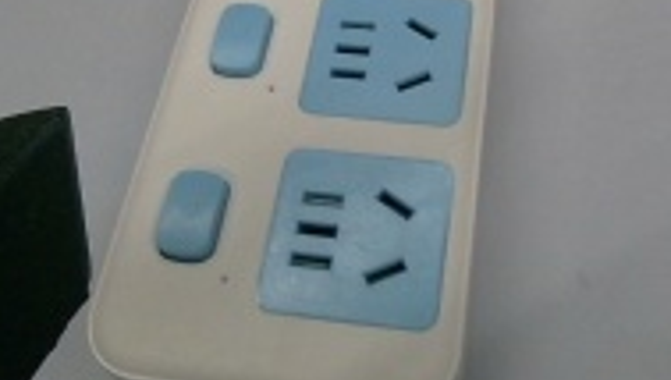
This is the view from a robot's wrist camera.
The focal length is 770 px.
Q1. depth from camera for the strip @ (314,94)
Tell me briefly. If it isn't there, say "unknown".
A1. Maybe 164mm.

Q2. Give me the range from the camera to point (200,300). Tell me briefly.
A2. 150mm, roughly.

